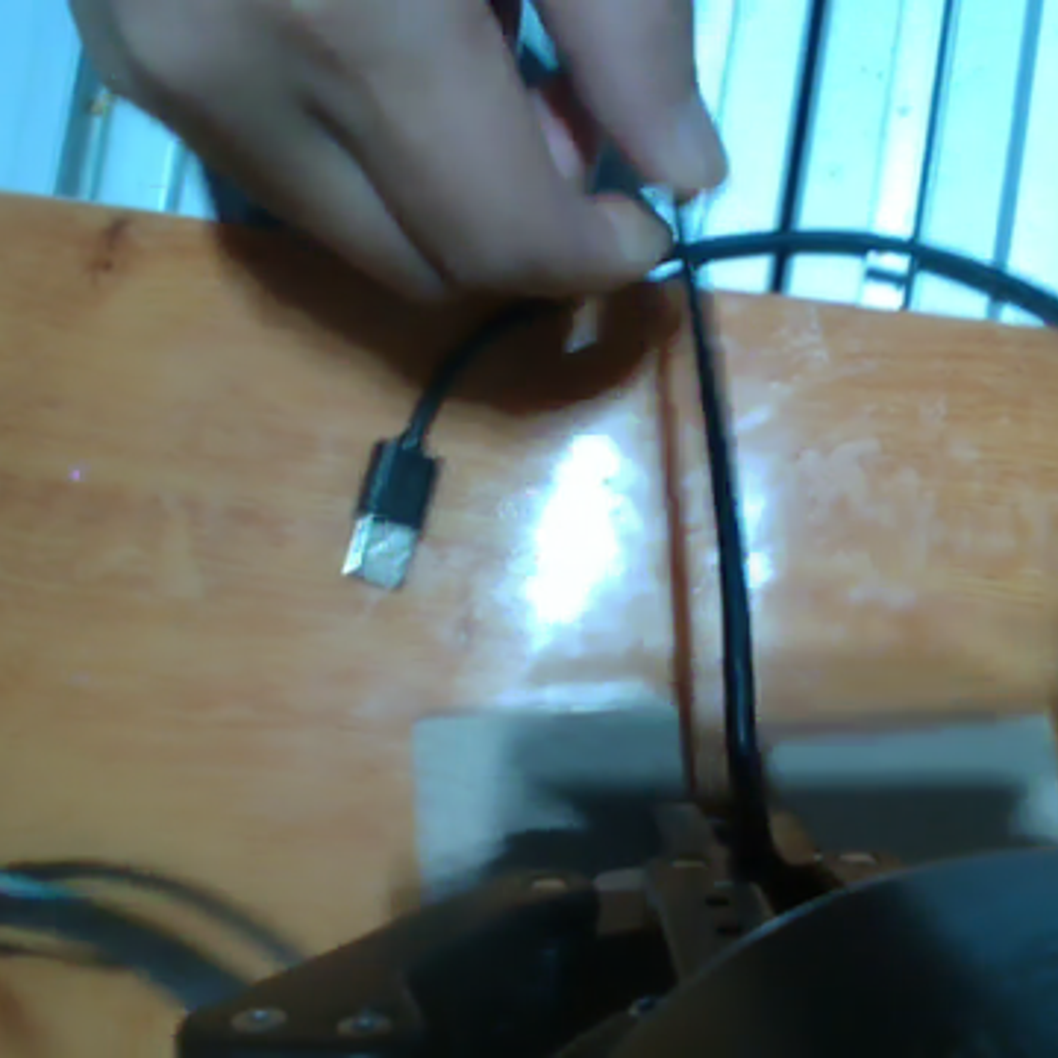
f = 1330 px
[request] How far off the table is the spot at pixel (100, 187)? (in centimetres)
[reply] ~0.0 cm.
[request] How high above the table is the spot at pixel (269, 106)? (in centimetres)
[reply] ~10.1 cm.
